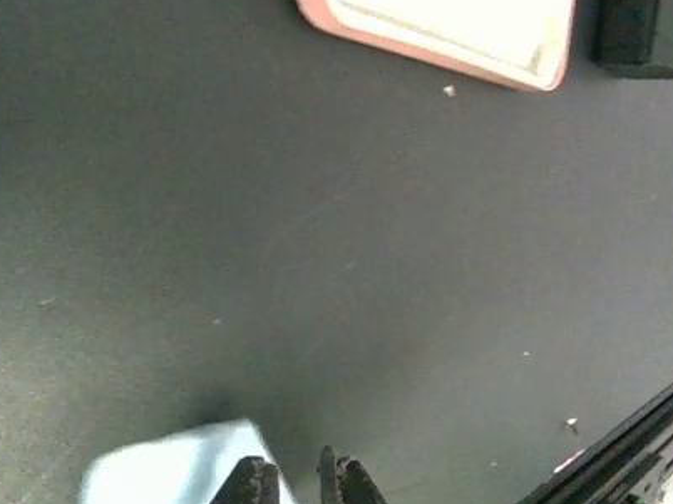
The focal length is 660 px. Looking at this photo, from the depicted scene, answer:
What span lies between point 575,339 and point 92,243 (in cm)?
32.6

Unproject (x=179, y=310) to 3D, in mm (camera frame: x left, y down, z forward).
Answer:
(45, 17, 185)

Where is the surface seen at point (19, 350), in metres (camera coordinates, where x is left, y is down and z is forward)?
(0.076, 0.024, 0.152)

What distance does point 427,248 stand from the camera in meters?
0.273

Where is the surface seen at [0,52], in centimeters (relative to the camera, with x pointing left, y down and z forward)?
(7.3, -4.3, 13.9)

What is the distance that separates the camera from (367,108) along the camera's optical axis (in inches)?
9.15

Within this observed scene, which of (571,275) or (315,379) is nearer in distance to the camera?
(315,379)

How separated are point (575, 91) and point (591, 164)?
52 mm

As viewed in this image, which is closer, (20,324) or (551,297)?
(20,324)

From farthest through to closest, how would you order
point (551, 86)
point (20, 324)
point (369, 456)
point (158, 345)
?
point (551, 86) > point (369, 456) > point (158, 345) > point (20, 324)

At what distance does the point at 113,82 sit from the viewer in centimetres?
16.0

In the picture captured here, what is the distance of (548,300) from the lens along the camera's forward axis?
370 millimetres

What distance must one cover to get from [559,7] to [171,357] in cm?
23.8

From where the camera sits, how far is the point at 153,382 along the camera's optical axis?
0.182 metres

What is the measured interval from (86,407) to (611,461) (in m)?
0.463

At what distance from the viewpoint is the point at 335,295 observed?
23.5 cm

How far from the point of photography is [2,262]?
146 mm

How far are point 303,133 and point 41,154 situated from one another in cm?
8.7

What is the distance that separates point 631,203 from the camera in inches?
17.55

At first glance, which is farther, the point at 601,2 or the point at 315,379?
the point at 601,2

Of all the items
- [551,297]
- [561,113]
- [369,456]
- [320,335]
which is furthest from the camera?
[551,297]

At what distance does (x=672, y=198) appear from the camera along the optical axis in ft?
1.668

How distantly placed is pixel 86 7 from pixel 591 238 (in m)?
0.332
